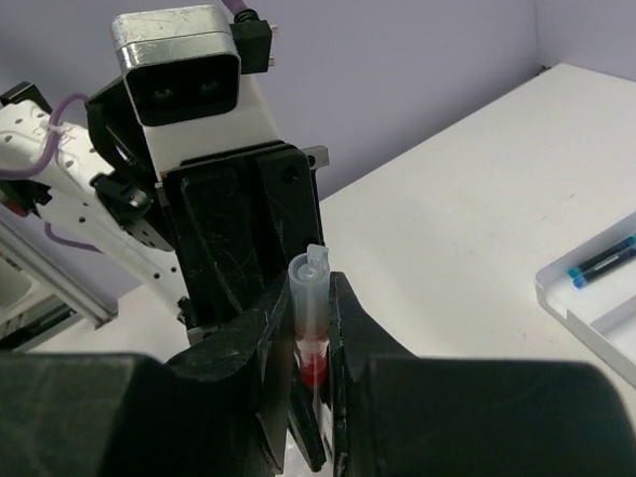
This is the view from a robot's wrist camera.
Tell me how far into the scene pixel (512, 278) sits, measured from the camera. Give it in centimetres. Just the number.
52
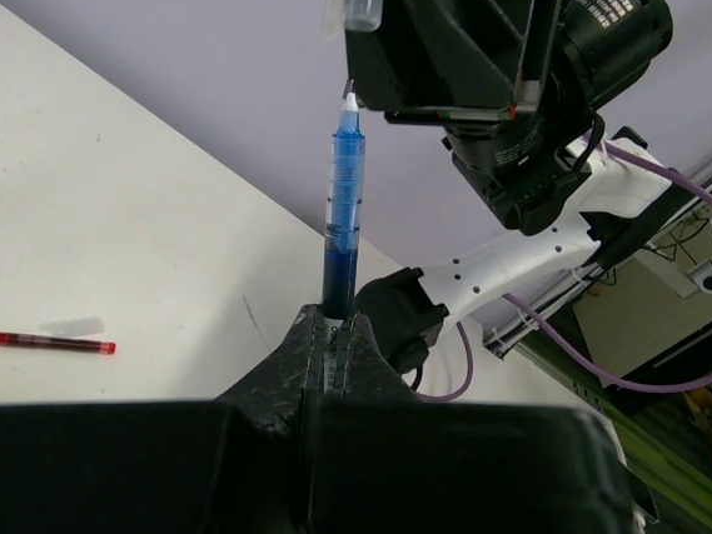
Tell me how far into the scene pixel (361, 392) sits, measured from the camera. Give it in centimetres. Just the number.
8
